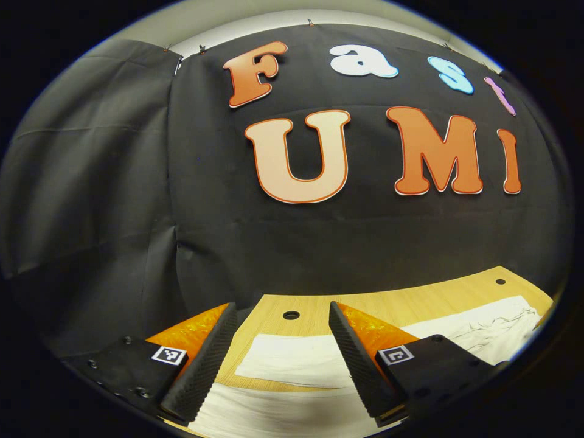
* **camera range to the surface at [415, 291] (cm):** 48.3
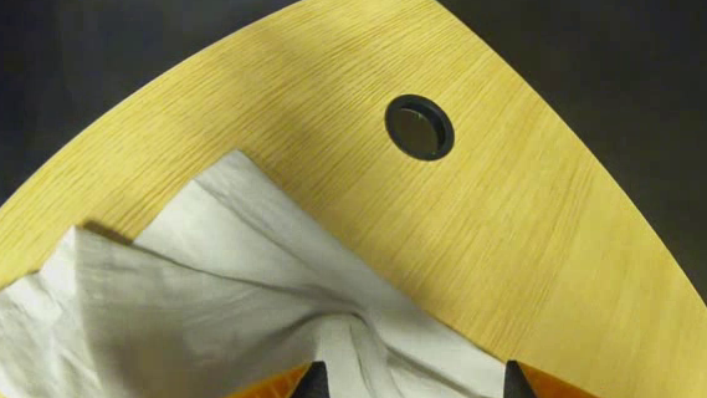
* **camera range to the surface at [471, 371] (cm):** 22.5
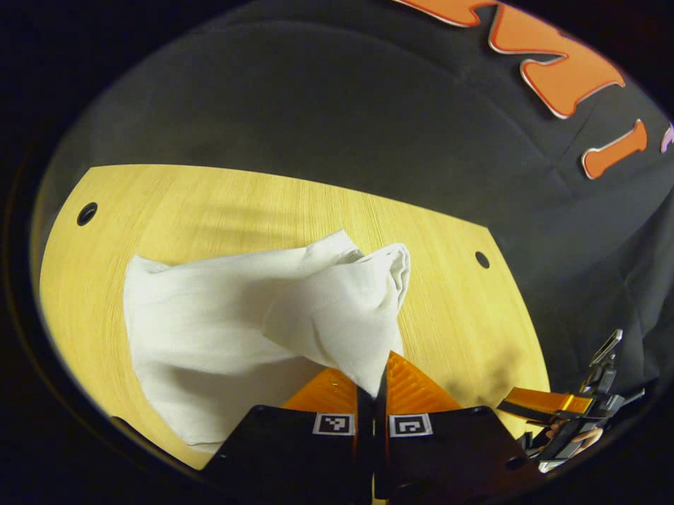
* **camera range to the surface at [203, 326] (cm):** 15.7
